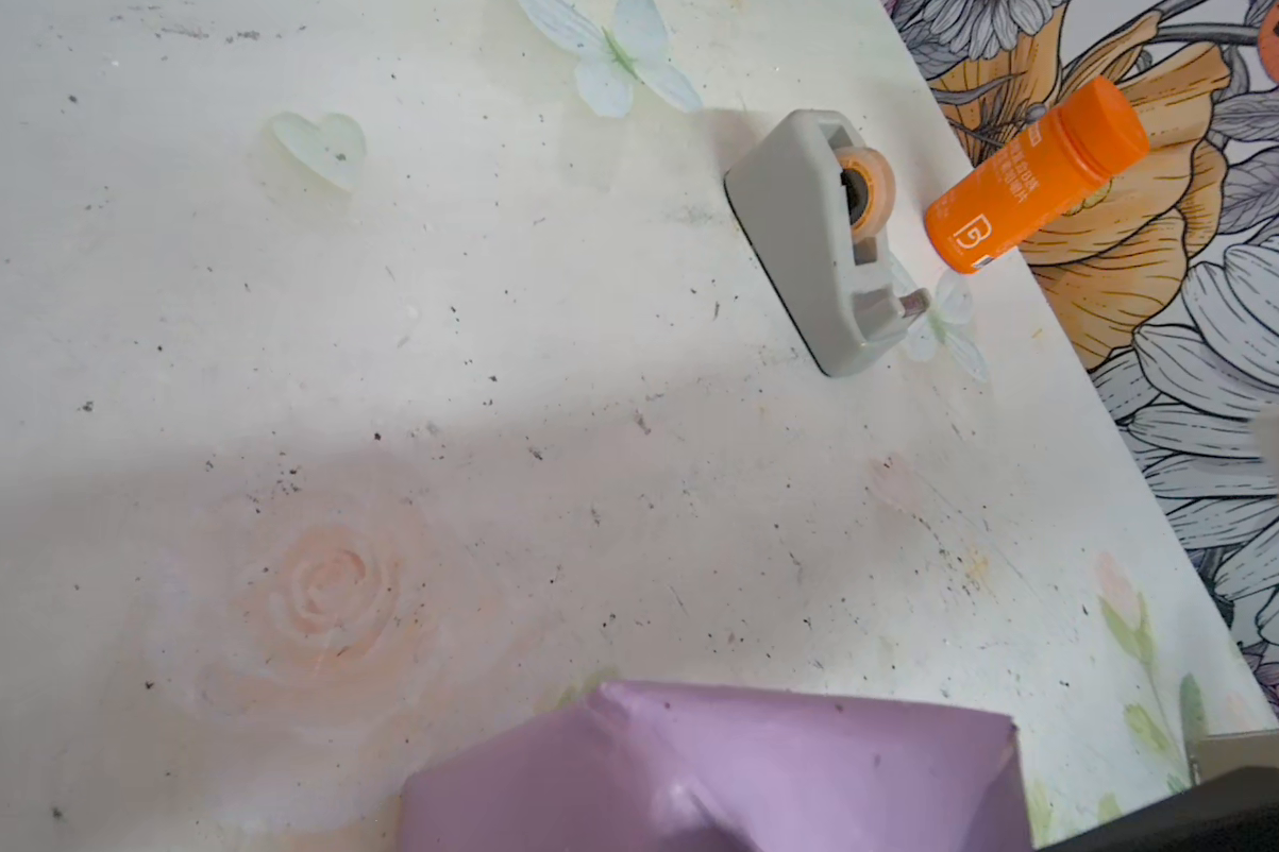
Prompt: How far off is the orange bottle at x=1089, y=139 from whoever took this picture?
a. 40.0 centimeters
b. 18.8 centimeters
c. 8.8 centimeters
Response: a

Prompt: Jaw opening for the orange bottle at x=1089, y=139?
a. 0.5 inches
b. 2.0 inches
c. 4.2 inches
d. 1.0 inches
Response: b

